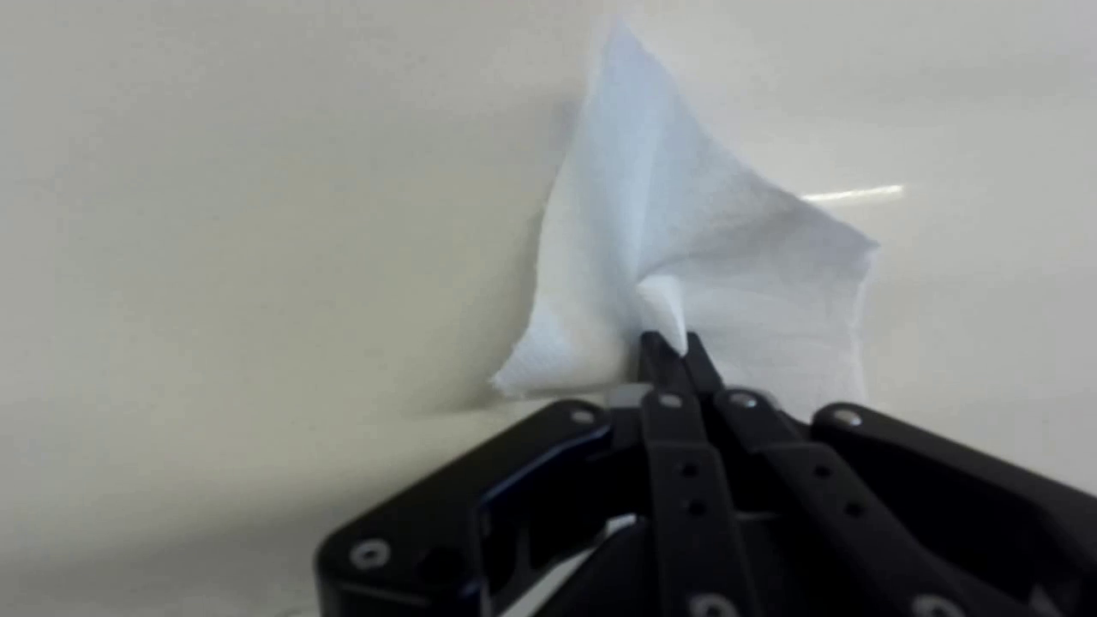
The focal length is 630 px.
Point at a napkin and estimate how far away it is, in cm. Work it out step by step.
Pixel: (683, 249)
Endpoints: (547, 205), (861, 303)
Size in pixels = √((861 − 547)² + (303 − 205)²) = 329 px
Actual size ≈ 8.9 cm
Distance from the camera = focal length × actual size ÷ size in pixels = 630 × 8.9 ÷ 329 = 17.0 cm
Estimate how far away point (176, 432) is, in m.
0.170
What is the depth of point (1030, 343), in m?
0.185
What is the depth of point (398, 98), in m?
0.155
